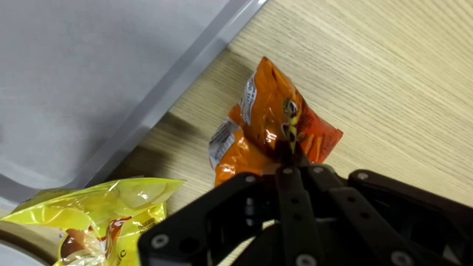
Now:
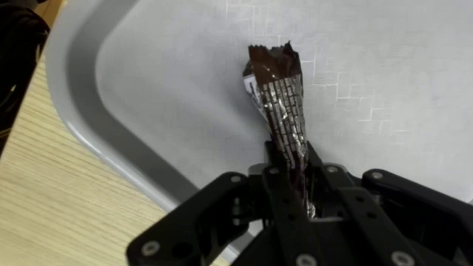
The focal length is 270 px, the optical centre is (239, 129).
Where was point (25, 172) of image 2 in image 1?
out of view
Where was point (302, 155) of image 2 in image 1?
moved
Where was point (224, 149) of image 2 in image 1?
out of view
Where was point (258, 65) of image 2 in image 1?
moved
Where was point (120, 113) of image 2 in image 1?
out of view
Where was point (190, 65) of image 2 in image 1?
out of view
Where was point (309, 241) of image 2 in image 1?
on the gripper
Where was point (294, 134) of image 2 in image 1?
moved
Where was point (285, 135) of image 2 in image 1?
moved
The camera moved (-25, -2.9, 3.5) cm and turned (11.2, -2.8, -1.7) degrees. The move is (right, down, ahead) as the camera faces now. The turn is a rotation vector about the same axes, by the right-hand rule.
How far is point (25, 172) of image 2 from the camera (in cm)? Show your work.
Match in image 1: out of view, so can't triangulate
Depth by eye ~ 18.4 cm
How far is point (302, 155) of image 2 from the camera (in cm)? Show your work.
Match in image 1: it moved, so can't triangulate
Depth by eye ~ 14.1 cm
